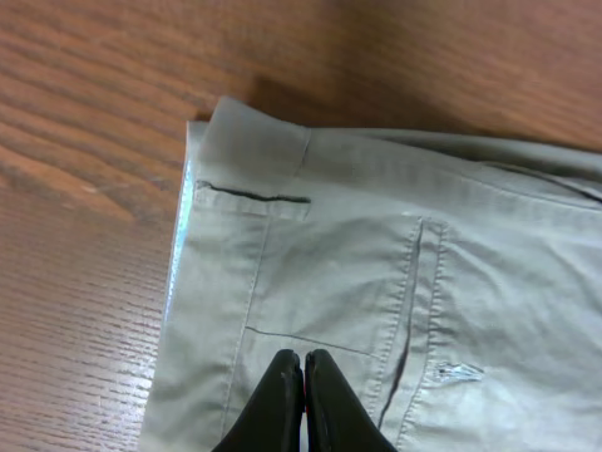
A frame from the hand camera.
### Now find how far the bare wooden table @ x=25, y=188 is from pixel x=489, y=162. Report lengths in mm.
Roughly 232 mm.

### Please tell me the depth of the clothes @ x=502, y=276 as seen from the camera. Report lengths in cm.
21.7 cm from the camera.

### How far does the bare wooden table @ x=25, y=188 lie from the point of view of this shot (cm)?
Maybe 19.3 cm.

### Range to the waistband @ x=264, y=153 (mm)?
Close to 195 mm.

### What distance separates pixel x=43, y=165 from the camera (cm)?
Estimated at 19.3 cm.

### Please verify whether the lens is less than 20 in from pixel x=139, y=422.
yep

